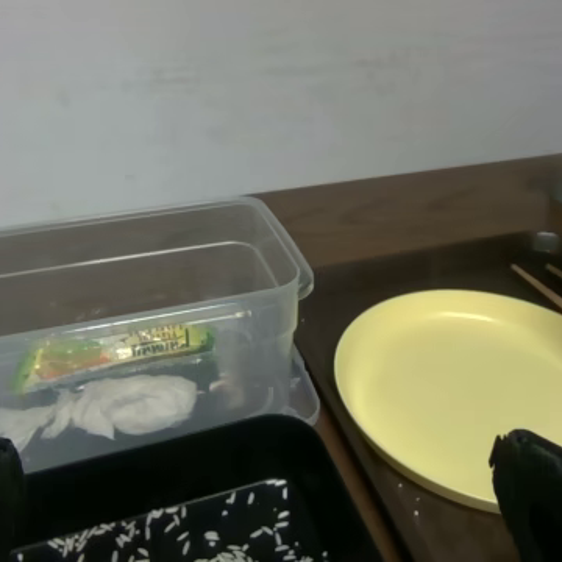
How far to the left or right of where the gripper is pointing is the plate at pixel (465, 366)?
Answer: Roughly 5.7 inches right for the plate at pixel (465, 366).
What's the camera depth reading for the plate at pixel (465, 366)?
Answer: I'd say 13.5 inches.
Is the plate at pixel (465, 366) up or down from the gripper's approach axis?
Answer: In the gripper's frame, pointing straight at the plate at pixel (465, 366) requires the gripper to move down.
